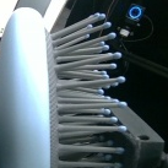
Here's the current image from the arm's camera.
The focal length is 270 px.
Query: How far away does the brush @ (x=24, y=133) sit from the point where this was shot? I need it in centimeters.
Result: It's about 7.6 centimeters away.
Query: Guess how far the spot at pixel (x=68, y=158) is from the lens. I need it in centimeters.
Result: It's about 8.8 centimeters away.
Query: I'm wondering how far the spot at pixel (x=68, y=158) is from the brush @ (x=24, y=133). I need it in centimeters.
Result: I'd say 2.0 centimeters.
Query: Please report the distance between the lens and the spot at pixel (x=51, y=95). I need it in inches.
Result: About 3.3 inches.
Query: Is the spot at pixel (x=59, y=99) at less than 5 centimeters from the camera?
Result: No.
